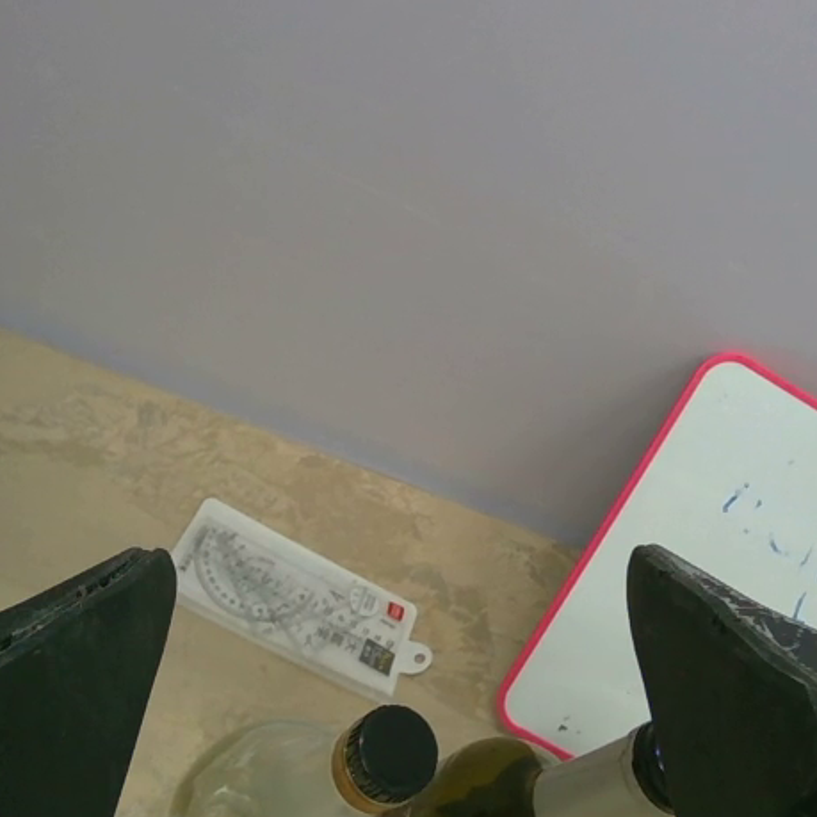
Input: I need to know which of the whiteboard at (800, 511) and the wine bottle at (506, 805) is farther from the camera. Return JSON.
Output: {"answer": "whiteboard"}
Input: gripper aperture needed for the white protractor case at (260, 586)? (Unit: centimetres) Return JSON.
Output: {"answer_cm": 7.6}
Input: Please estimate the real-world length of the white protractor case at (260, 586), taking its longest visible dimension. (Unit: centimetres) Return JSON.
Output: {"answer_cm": 19.3}
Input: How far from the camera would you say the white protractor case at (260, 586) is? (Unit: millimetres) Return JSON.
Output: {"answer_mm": 524}
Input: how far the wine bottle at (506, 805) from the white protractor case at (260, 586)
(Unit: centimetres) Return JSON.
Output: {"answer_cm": 27.9}
